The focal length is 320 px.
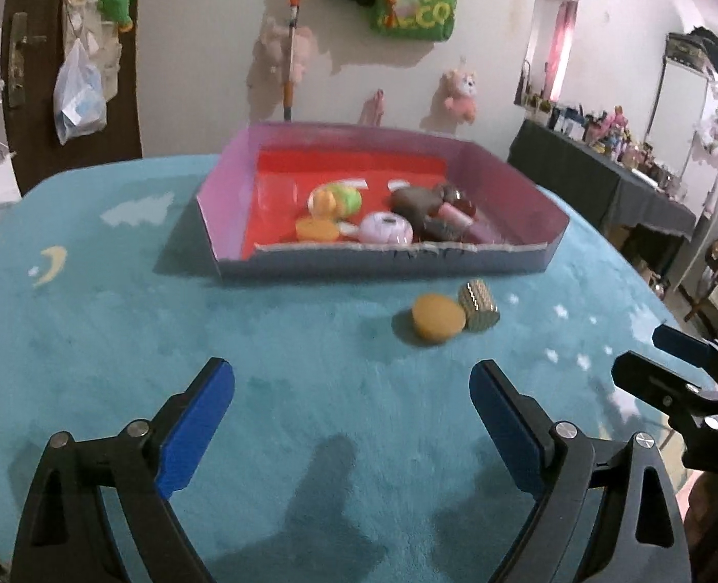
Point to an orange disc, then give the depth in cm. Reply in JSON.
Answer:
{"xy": [438, 318], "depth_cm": 20.4}

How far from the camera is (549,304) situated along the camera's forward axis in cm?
25.6

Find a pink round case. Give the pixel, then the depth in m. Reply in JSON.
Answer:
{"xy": [386, 228], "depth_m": 0.255}

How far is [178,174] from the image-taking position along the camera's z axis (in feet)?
1.162

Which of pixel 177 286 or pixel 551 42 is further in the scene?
pixel 551 42

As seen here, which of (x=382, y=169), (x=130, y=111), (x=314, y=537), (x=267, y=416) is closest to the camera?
(x=314, y=537)

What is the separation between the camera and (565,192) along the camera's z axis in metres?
1.087

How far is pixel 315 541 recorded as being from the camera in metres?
0.110

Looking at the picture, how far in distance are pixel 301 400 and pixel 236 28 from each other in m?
1.343

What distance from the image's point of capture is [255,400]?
0.160m

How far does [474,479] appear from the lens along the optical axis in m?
0.140

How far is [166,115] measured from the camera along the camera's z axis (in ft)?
3.338

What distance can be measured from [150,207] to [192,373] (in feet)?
0.759

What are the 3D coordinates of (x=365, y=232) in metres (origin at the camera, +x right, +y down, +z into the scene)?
(0.006, -0.048, 0.255)

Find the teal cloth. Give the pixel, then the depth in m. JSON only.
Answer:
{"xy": [96, 333], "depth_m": 0.165}

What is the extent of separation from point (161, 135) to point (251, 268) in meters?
1.344

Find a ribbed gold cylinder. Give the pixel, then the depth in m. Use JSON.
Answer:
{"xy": [479, 305], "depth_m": 0.211}

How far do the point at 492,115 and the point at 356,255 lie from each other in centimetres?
148.7

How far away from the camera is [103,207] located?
0.278 metres

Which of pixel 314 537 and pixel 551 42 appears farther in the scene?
pixel 551 42

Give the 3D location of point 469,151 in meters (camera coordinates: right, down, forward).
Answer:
(0.160, -0.199, 0.403)

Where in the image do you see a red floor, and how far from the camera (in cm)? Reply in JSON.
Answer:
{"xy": [275, 216], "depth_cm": 29.6}
